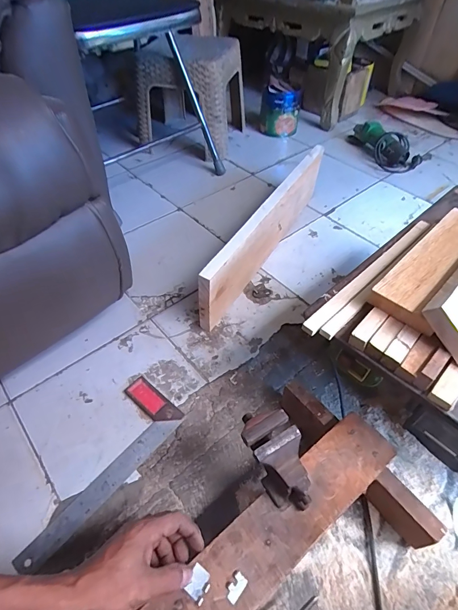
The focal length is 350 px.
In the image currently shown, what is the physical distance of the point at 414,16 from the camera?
1.387m

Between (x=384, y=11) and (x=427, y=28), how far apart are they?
0.333 meters

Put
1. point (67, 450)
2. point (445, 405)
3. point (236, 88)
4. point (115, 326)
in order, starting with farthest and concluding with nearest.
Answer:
1. point (236, 88)
2. point (115, 326)
3. point (67, 450)
4. point (445, 405)

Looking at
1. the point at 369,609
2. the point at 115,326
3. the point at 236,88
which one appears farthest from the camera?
the point at 236,88

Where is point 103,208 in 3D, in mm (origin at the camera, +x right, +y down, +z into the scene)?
(-209, -161, 582)

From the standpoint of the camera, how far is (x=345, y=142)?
1374 millimetres

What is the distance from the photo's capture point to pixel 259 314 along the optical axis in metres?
0.780

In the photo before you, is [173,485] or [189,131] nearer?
[173,485]

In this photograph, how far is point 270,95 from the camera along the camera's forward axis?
1.294m

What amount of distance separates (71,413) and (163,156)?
0.925 m

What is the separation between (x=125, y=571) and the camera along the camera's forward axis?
1.133 feet

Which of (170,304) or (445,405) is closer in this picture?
(445,405)

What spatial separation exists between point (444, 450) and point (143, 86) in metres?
1.281

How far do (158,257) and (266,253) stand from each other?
0.279 metres

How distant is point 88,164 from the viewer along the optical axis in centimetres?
52.4

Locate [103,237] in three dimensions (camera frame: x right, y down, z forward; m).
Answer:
(-0.204, -0.109, 0.567)

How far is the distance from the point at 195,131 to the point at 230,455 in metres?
1.040

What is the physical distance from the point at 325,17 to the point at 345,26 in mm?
121

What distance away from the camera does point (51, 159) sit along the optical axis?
495mm

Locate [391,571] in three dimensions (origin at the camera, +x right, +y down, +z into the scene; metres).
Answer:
(0.226, 0.370, 0.486)

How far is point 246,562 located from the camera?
0.403 m

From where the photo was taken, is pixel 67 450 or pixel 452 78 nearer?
pixel 67 450

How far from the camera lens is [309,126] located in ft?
4.602
